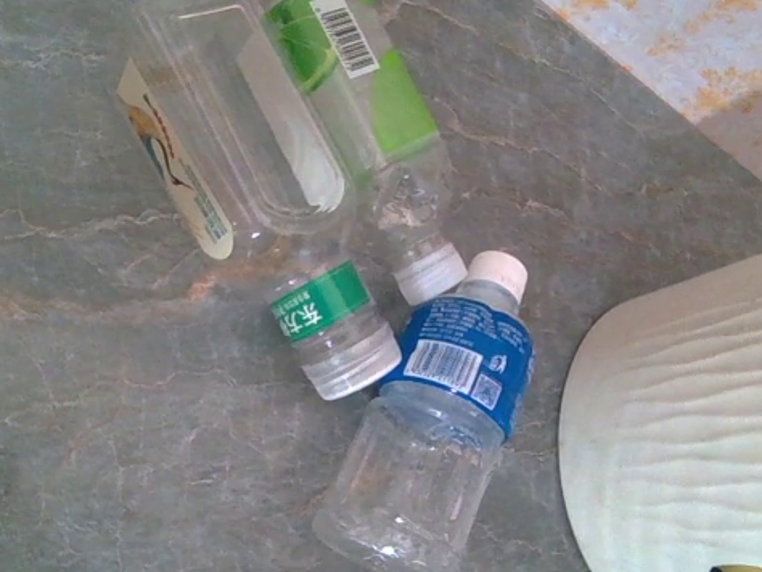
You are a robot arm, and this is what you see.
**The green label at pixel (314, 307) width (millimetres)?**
18 mm.

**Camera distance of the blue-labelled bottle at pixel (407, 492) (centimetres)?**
25.8 cm.

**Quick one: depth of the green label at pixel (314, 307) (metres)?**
0.249 m.

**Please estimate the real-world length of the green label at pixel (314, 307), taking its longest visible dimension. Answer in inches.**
1.5 in.

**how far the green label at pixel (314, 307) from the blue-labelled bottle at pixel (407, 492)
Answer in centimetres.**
8.4 cm.

